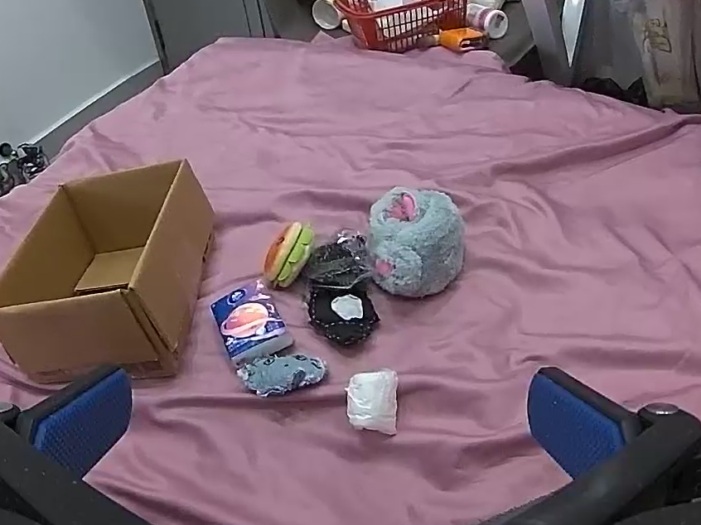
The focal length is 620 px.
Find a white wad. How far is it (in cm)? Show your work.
Location: (373, 400)
Opposite edges: (370, 431), (372, 372)
Size in the image = sqrt((372 - 370)**2 + (431 - 372)**2) = 59 px
Real size ~ 4.0 cm
Distance from the camera = focal length * real size / size in the image = 620 * 4.0 / 59 = 42.0 cm
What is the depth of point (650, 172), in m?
0.596
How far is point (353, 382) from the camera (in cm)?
41.1
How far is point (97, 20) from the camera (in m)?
1.790
